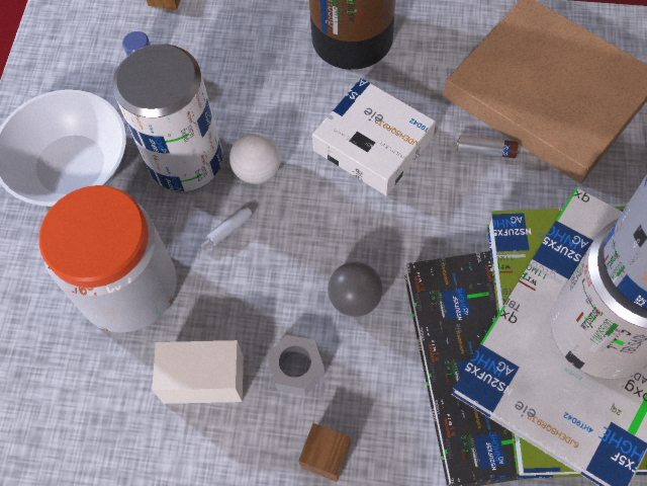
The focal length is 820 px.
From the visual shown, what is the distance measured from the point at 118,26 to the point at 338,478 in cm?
46.7

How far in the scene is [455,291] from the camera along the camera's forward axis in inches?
24.92

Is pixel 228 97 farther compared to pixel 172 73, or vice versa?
pixel 228 97

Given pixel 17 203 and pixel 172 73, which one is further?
pixel 17 203

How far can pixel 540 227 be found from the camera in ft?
2.057

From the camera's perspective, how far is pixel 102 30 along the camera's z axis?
2.569ft

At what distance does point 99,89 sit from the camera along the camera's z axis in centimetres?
75.4

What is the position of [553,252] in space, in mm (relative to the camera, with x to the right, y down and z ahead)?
(168, 7, 601)

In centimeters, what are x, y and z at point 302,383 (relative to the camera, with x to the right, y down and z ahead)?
(-1.5, 10.4, 61.2)

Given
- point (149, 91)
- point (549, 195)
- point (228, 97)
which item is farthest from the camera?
point (228, 97)

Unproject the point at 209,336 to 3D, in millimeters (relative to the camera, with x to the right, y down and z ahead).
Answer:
(-90, 74, 651)

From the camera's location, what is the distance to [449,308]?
62.7 cm

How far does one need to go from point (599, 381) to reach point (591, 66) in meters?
0.296

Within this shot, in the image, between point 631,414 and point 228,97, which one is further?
point 228,97

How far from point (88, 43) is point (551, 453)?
54.6cm

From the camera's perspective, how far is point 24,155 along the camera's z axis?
2.343ft

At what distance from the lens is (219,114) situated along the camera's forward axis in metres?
0.738

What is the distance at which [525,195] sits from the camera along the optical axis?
2.277 ft

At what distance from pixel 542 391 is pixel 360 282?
153 millimetres

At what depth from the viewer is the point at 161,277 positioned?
61.9 cm

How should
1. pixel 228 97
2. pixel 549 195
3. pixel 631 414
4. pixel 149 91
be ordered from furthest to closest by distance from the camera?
pixel 228 97, pixel 549 195, pixel 149 91, pixel 631 414

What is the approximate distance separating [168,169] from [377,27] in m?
0.218

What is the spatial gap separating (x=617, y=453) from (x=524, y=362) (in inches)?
3.23
